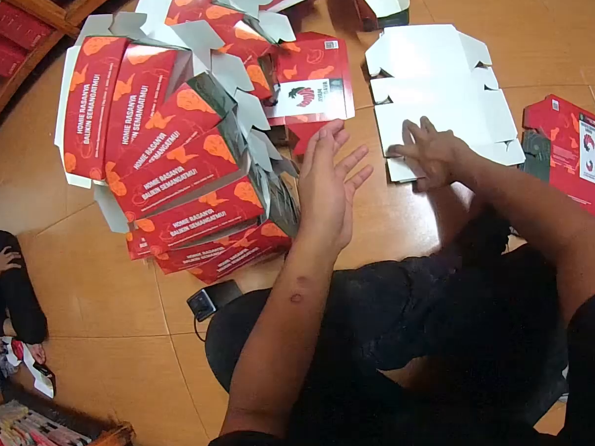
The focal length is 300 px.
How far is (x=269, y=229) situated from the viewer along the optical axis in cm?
41.6

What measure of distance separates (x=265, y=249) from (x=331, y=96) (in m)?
0.286

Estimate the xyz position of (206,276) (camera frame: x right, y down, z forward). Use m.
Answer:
(-0.146, 0.083, 0.463)

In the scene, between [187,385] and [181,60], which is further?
[187,385]

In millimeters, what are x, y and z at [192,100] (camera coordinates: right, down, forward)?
(-112, -128, 287)

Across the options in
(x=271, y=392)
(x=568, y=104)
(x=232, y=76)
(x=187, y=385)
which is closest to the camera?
(x=271, y=392)

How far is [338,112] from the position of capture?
0.499 metres

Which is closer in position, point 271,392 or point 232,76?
point 271,392

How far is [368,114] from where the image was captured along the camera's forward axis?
57.9 centimetres

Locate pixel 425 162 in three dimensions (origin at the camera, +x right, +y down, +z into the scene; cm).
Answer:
(21.7, -10.6, 47.9)

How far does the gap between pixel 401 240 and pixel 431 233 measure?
6.1 centimetres

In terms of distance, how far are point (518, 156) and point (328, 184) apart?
0.452 metres

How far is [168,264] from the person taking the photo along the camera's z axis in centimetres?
42.8

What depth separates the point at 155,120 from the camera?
0.943 ft

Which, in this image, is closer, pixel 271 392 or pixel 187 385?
pixel 271 392

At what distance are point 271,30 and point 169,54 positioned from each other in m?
0.245

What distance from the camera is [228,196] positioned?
35.3 cm

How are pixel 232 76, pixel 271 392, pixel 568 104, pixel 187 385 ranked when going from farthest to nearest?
pixel 187 385, pixel 568 104, pixel 232 76, pixel 271 392

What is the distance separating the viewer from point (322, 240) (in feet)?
0.990

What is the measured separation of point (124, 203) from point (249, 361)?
0.815 feet

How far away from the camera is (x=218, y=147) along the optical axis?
0.317 meters

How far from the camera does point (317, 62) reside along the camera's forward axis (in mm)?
499

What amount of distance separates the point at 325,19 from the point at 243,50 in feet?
1.275
